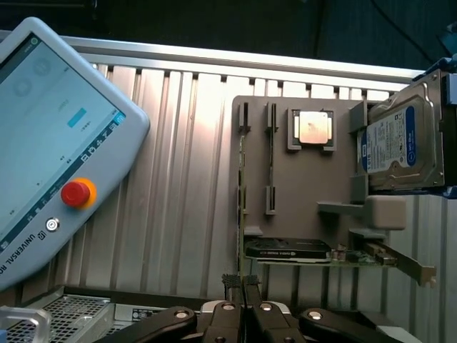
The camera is 380 mm above the tabletop.
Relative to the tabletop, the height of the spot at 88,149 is 34 mm.
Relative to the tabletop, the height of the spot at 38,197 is 30 mm.
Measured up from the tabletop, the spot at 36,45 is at 38 mm.
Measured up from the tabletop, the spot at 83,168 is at 35 mm.
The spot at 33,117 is 31 mm above the tabletop.
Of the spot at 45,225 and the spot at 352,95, the spot at 45,225 is higher.
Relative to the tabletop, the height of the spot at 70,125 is 34 mm.
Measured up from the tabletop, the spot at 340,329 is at 286 mm.
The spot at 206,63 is 0 mm above the tabletop.
